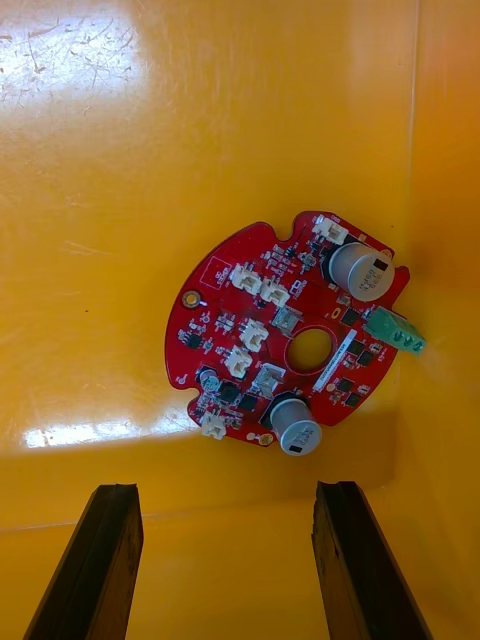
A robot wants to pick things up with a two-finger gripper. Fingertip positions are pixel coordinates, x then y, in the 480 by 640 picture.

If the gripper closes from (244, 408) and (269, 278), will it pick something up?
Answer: No

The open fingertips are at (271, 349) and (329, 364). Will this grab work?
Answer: No

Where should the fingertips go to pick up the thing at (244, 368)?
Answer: [[191, 332], [291, 365]]

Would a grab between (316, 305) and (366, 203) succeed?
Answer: Yes

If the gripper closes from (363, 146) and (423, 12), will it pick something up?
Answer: No

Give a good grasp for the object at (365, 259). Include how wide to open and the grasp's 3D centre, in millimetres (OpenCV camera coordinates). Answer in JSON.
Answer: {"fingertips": [[303, 293], [387, 220]], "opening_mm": 36, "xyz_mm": [38, -18, 131]}

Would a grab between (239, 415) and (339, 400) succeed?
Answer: Yes

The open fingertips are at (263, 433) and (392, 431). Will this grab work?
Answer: No

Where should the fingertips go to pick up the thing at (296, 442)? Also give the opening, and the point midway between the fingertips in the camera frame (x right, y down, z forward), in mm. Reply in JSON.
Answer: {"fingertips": [[247, 441], [332, 393]], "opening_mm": 38, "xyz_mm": [23, 42, 153]}

